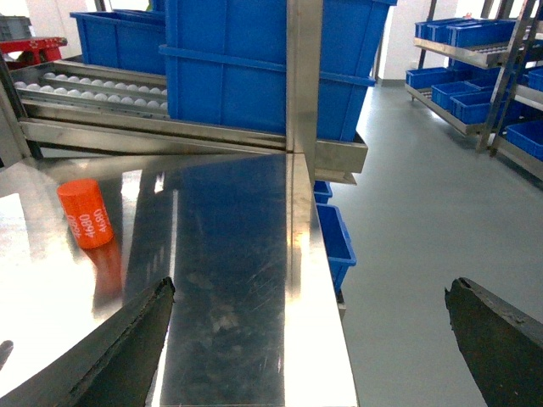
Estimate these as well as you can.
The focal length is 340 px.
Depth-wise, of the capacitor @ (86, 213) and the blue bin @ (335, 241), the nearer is the capacitor.
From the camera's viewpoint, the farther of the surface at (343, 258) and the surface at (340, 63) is the surface at (343, 258).
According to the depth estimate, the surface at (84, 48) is 111.2 cm from the camera.
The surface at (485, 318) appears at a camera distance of 8.1 cm.
